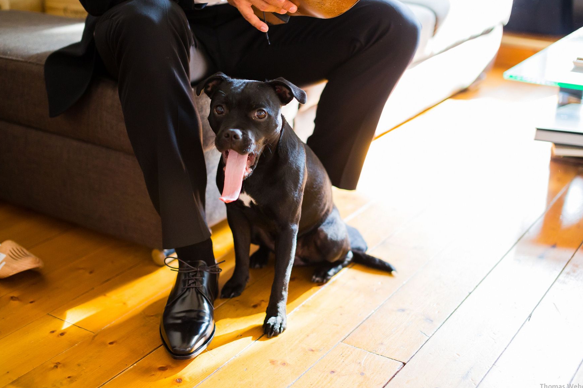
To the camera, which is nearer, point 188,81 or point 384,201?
point 188,81

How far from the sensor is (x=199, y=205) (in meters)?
1.41

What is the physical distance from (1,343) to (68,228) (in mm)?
623

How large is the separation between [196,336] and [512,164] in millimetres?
1864

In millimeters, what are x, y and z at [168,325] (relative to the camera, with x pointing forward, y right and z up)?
(1311, -306, -328)

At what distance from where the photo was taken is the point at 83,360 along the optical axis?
1248 millimetres

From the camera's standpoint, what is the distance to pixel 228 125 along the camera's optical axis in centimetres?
121

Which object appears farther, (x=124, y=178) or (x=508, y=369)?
(x=124, y=178)

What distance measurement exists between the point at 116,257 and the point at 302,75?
2.75ft

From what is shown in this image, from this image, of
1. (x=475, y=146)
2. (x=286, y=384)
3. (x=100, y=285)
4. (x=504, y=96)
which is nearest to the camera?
(x=286, y=384)

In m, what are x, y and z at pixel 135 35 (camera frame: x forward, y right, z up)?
(1.29, -0.38, 0.39)

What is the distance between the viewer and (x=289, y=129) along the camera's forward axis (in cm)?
139

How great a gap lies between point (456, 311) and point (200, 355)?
2.30 ft

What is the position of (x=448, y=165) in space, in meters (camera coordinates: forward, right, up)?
(2.52, 0.75, 0.14)

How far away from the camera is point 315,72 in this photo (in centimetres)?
167

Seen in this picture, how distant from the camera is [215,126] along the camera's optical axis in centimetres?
128

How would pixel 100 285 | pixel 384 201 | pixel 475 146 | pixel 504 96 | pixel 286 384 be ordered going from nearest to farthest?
pixel 286 384 < pixel 100 285 < pixel 384 201 < pixel 475 146 < pixel 504 96

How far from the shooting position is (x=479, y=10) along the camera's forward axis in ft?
10.0

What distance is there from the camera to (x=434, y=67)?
9.70 ft

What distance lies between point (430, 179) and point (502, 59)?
67.3 inches

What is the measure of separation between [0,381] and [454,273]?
1257mm

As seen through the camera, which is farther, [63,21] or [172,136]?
[63,21]

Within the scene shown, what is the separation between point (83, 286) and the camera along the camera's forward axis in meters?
1.55
